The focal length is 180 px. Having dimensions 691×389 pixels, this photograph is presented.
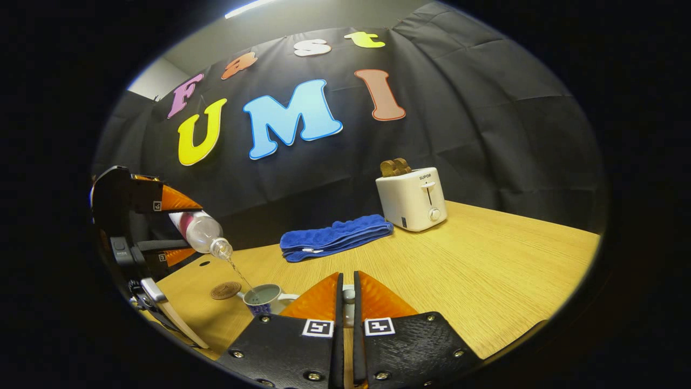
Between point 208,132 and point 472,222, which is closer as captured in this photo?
point 472,222

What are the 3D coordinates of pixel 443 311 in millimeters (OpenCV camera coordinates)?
(109, 144, 132)

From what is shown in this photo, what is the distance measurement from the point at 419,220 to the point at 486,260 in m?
0.217

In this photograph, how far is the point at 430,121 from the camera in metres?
0.618

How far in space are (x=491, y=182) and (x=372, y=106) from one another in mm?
626

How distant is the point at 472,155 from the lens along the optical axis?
0.561m

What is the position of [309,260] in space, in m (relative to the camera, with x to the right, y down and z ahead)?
(-0.095, 0.174, 0.400)

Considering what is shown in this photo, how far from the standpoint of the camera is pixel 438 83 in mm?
550

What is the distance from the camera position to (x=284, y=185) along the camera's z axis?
1.946 feet

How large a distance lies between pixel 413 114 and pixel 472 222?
568 mm

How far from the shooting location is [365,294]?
99 millimetres

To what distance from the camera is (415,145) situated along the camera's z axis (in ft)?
2.098

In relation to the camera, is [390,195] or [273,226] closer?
[390,195]

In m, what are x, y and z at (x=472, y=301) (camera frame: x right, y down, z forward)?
(0.146, 0.135, 0.124)

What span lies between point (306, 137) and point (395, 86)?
509mm

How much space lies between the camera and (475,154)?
1.812 feet

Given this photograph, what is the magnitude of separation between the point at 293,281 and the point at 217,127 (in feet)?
2.391

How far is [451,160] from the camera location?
0.609 m

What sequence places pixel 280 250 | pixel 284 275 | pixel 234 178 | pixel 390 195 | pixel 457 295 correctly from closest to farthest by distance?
pixel 457 295
pixel 284 275
pixel 390 195
pixel 280 250
pixel 234 178

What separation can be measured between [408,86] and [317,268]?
0.907 meters

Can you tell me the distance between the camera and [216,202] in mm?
566

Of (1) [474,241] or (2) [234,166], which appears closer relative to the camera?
(1) [474,241]

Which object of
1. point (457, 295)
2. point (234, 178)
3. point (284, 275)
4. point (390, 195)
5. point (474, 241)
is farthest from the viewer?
point (234, 178)
